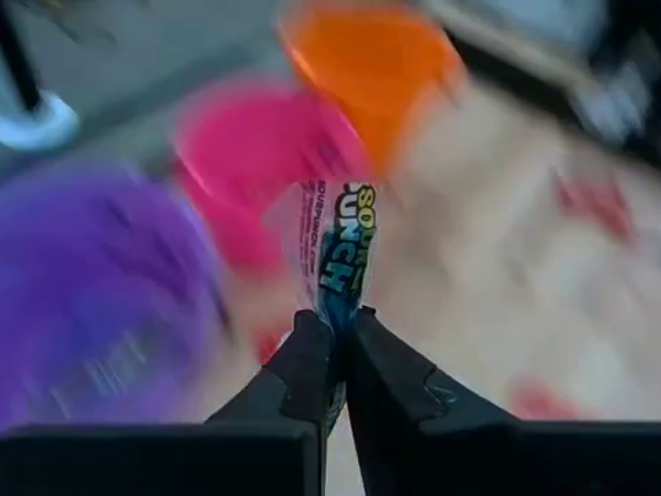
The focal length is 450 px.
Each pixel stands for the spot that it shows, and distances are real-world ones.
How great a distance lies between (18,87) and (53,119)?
0.190 metres

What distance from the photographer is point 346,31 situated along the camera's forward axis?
1.552 feet

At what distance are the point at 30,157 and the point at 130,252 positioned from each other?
1512 millimetres

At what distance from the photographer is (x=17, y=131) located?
59.97 inches

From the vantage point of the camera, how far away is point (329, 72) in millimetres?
490

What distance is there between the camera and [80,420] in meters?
0.298

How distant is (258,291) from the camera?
1.318 ft

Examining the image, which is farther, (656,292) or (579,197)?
(579,197)

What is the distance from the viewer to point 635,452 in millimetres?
37

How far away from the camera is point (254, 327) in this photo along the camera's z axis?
381mm

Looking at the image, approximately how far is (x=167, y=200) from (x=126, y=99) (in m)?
1.747

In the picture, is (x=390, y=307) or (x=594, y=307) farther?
(x=594, y=307)

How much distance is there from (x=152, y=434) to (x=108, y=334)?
1.154ft

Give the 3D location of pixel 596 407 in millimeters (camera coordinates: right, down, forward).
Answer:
(227, 136, 396)

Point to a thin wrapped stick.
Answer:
[336, 254]

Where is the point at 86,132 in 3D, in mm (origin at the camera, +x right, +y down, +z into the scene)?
(-924, -434, 1613)

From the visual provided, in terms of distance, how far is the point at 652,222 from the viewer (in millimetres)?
552

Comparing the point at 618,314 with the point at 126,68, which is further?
the point at 126,68
